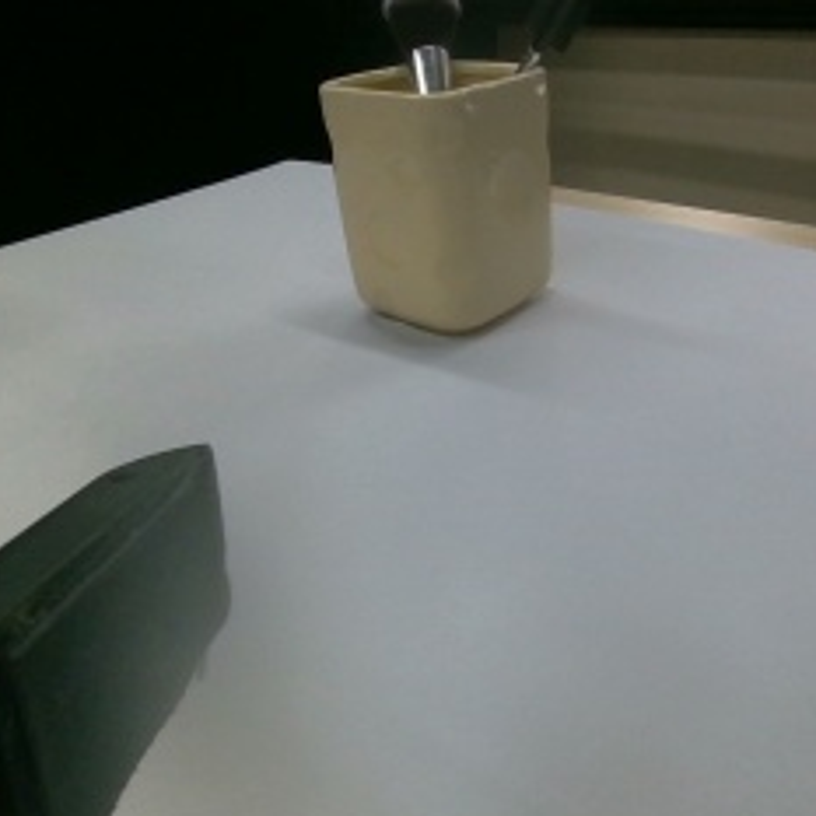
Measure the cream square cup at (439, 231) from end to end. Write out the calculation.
Actual size ≈ 10.1 cm
Endpoints: (433, 97), (444, 331)
Size in the image = √((444 − 433)² + (331 − 97)²) = 234 px
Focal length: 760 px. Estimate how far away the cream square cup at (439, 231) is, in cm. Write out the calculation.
Depth = focal length × actual size / size in the image = 760 × 10.1 / 234 = 32.8 cm
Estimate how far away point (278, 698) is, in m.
0.19
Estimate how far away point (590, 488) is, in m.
0.26
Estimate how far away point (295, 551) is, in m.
0.24
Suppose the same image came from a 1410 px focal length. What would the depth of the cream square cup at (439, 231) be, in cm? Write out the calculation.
Depth = focal length × actual size / size in the image = 1410 × 10.1 / 234 = 60.9 cm
